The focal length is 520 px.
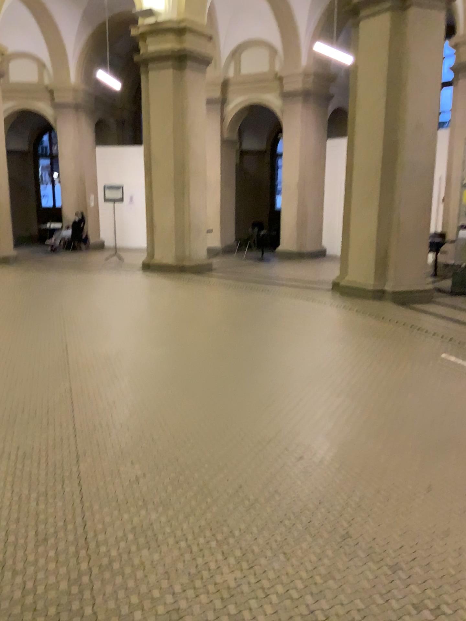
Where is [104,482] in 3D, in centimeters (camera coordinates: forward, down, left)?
(257, 89, 63)

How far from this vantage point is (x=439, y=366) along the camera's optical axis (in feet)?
14.5

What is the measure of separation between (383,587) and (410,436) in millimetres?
1352

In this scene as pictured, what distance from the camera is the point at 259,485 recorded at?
2.56 metres

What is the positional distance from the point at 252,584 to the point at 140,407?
178 cm

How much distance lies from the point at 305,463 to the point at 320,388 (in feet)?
3.86

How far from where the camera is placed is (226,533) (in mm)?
2168

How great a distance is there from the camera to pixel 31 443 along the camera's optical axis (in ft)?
9.80

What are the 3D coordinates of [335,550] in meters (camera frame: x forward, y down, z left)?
(2.08, 0.99, -0.41)

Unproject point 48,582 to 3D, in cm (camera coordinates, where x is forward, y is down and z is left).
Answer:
(190, 102, 67)

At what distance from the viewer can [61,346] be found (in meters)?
4.84

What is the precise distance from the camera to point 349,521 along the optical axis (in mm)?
2273

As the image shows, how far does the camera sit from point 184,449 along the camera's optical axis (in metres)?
2.93

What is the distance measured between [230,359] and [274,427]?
1.40 metres

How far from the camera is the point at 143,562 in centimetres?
200

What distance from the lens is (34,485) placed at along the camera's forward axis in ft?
8.36

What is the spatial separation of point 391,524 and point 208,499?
0.82 m
